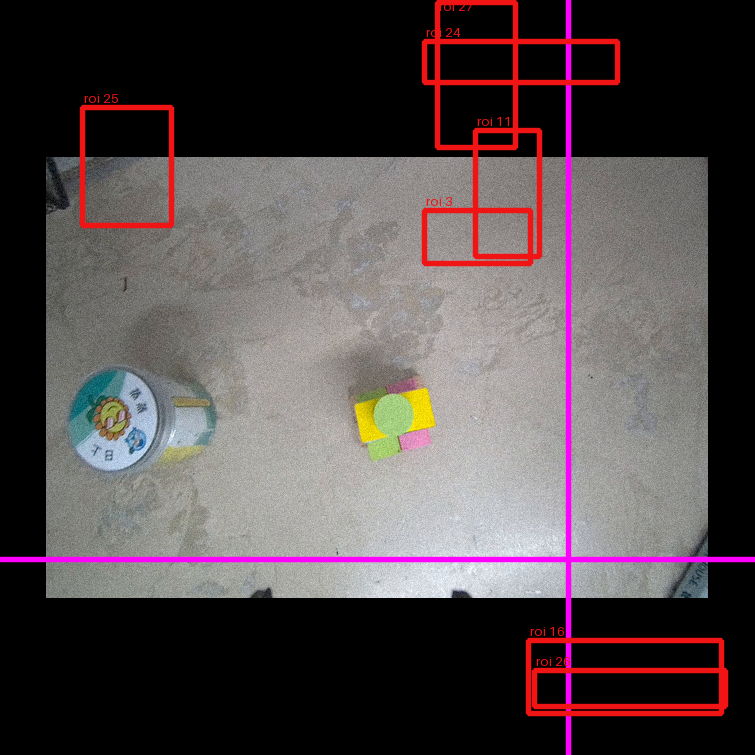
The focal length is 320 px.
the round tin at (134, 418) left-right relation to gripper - left
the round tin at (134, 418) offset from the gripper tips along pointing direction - 163 mm
